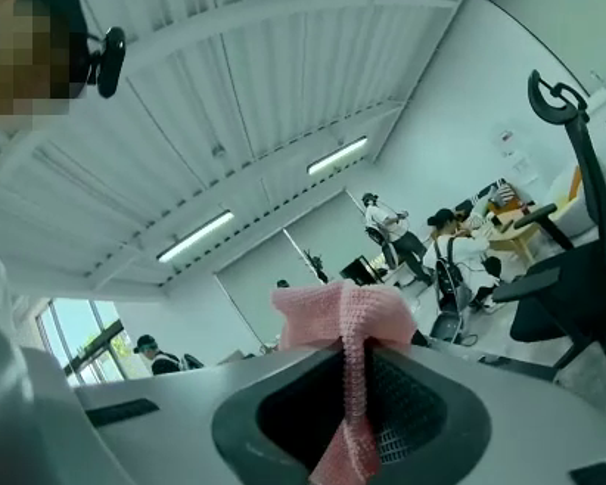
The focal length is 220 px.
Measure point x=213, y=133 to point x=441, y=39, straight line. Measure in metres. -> 3.24 metres.
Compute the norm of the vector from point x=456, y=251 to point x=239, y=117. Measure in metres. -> 2.37 metres.
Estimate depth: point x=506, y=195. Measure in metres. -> 2.22 metres.
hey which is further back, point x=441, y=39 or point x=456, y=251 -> Point x=441, y=39.
